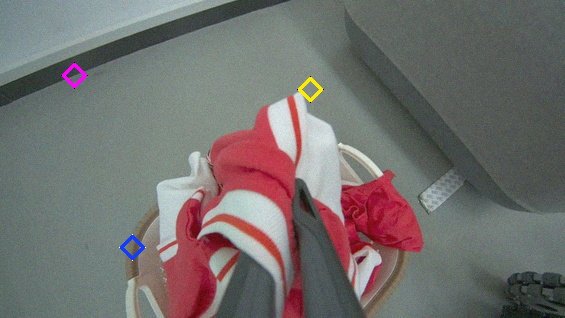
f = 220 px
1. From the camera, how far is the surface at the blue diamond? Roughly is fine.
23cm.
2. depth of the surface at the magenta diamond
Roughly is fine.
44cm.
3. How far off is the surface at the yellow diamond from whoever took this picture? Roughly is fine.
48cm.
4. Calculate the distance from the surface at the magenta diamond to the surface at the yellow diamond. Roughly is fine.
50cm.
